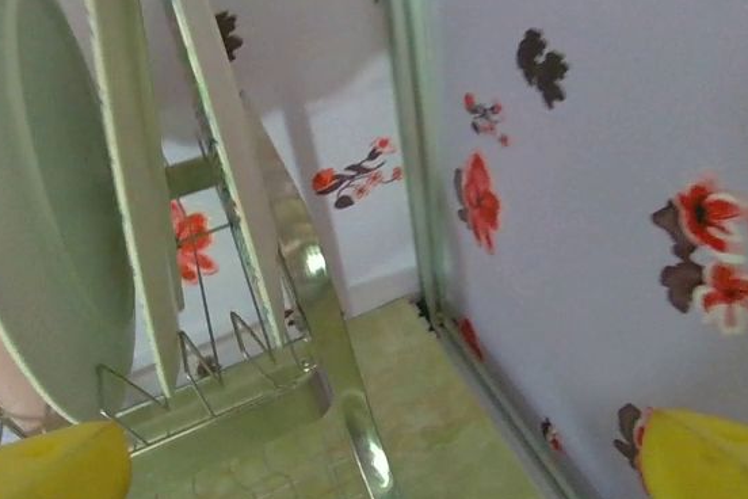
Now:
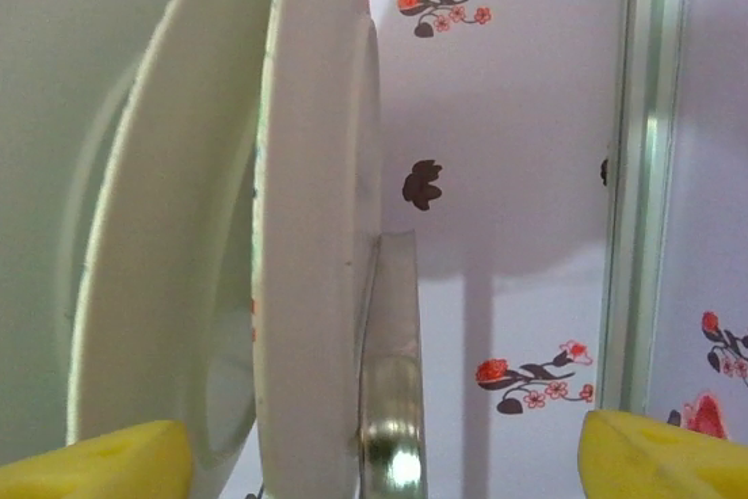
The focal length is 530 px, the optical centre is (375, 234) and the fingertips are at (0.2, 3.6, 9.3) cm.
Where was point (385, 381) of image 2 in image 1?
[283, 217]
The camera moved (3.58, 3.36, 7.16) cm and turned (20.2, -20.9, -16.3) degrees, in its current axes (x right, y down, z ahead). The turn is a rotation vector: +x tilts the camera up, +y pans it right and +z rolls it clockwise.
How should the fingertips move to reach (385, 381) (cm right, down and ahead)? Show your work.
Same point in image 1: (283, 217)
Lens distortion: small
Without the rotation = (283, 217) rotated by (-20.2, 20.9, 16.3) degrees = (459, 411)
Disparity in x = 459 - 385 = 74 px
Pixels from centre = 459 - 375 = 84 px
Depth = (focal length · move right - pixels from centre · move ahead) / disparity = (530 · 3.58 - 84 · 7.16) / 74 = (1897.4 - 601.44) / 74 = 1295.96 / 74 = 17.5 cm
Right of the camera = (x - centre x) · depth / focal length = (385 - 375) · 17.5 / 530 = 0.3 cm
Down from the camera = (y - centre y) · depth / focal length = (381 - 234) · 17.5 / 530 = 4.9 cm
Offset = (right, down, depth) - fingertips = (0.3, 4.9, 17.5) - (0.2, 3.6, 9.3) = (0.1, 1.3, 8.2) cm
Between the fingers? no
